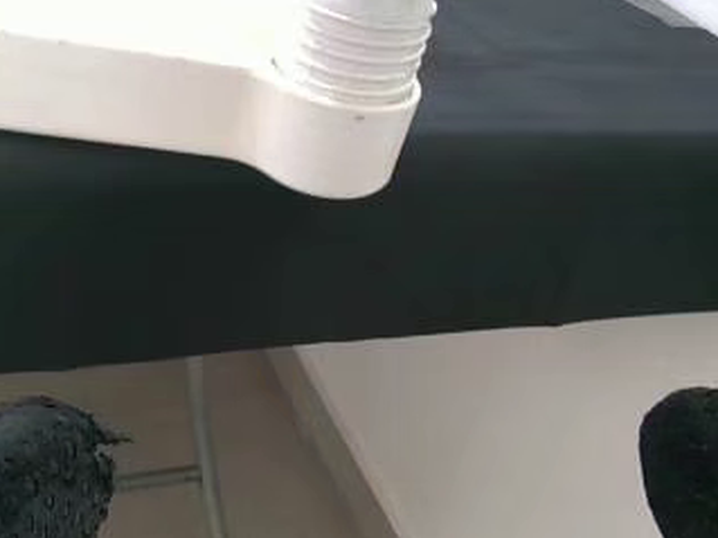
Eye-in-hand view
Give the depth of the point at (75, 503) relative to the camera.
About 8.9 cm

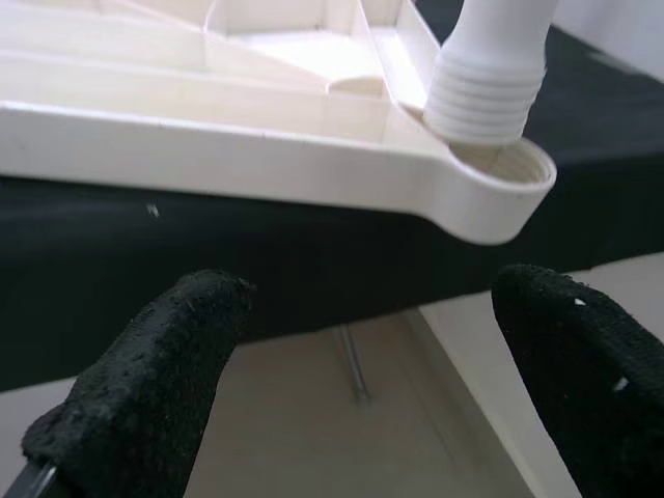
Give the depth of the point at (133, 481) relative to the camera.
About 5.8 cm

